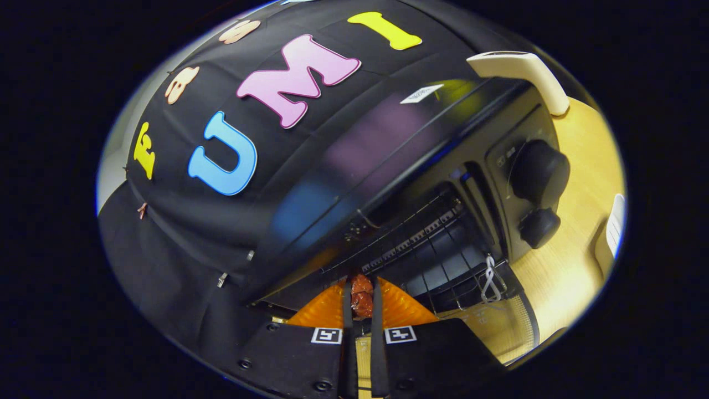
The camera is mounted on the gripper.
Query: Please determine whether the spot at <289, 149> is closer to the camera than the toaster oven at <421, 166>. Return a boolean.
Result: false
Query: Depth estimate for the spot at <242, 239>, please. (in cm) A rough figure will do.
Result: Maybe 73 cm.
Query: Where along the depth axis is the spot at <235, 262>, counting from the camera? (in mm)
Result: Depth: 802 mm.
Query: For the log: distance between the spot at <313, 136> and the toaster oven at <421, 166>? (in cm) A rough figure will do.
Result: approx 56 cm
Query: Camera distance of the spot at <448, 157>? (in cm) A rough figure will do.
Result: I'd estimate 6 cm.
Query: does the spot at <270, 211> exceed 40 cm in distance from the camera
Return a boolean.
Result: true
